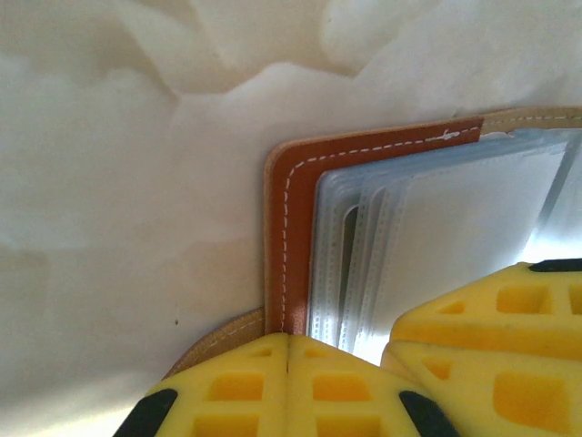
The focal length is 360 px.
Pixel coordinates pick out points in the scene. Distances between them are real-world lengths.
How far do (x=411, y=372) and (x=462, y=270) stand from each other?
41 mm

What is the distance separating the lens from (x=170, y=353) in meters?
0.08

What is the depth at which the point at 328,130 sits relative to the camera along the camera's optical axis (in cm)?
7.3

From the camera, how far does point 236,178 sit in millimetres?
68

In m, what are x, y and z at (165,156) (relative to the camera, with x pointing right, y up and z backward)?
(-0.020, 0.011, -0.060)

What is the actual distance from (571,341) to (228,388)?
2.57 inches

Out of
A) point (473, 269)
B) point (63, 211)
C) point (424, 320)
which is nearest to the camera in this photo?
point (63, 211)

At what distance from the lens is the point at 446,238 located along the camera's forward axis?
87 millimetres

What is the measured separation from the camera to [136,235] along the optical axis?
0.212ft

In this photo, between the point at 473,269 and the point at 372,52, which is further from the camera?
the point at 473,269

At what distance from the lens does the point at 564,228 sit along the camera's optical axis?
11.8cm

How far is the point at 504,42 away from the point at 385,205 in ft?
0.17

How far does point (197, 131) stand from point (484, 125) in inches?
2.84

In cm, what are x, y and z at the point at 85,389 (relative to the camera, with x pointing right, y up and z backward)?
(-4.3, -3.6, -7.6)

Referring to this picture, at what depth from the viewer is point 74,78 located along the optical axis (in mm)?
49

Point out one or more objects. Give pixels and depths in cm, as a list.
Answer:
- wallet (293, 196): 7.2 cm

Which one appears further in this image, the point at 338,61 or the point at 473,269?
the point at 473,269

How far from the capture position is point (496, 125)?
0.09 metres
